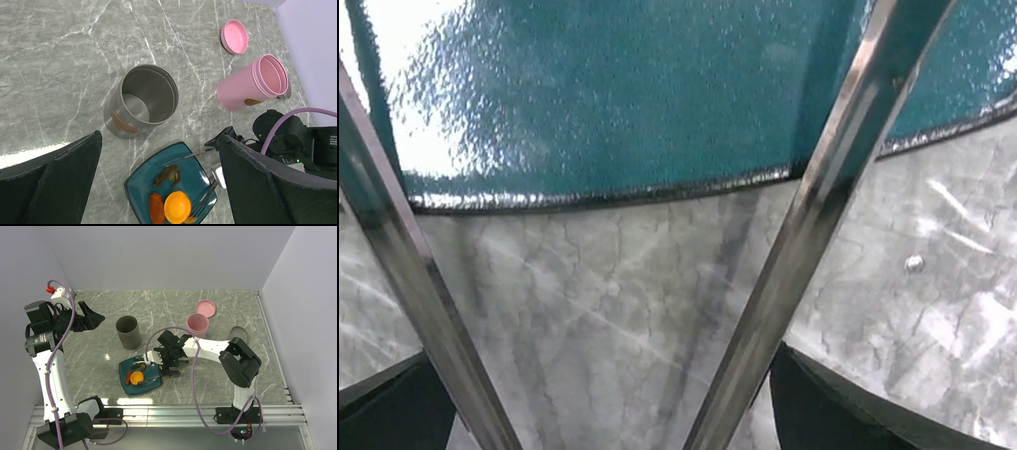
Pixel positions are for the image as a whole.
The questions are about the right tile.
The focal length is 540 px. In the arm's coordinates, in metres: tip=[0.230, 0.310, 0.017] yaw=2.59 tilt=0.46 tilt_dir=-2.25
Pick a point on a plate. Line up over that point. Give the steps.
Plate: at (621, 87)
Spot straight below the gripper: (611, 343)
Gap right in the picture ≈ 0.003 m
Gap up in the picture ≈ 0.071 m
Picture right, in the arm's axes = (cos(yaw), sin(yaw)) = (cos(2.59), sin(2.59)) = (-0.852, 0.524)
Picture up, in the arm's axes = (-sin(yaw), cos(yaw)) = (-0.524, -0.852)
Move = gap right · picture right + gap up · picture up = 0.003 · (-0.852, 0.524) + 0.071 · (-0.524, -0.852) = (-0.040, -0.059) m
Goal = tip + move = (0.230, 0.310) + (-0.040, -0.059) = (0.190, 0.251) m
Distance to move = √((-0.040)² + (-0.059)²) = 0.071 m
Lined up to begin with (within 0.02 m)? 0.071 ≥ 0.02, so no
